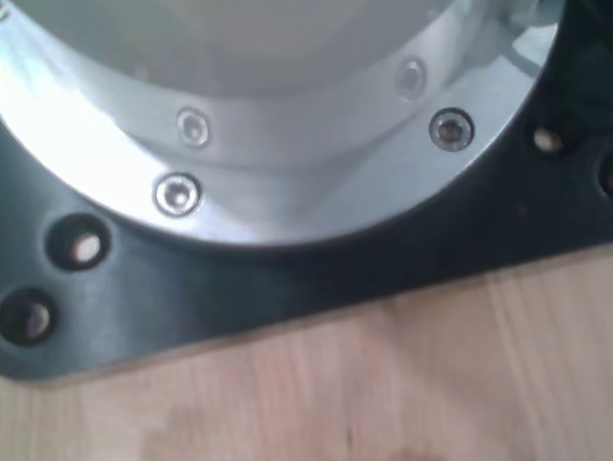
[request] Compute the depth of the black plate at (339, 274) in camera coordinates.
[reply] 0.187m
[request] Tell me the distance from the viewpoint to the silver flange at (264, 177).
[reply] 0.179m
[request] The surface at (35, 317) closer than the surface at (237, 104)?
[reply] no
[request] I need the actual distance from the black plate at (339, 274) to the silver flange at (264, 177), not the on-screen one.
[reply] 0.026m
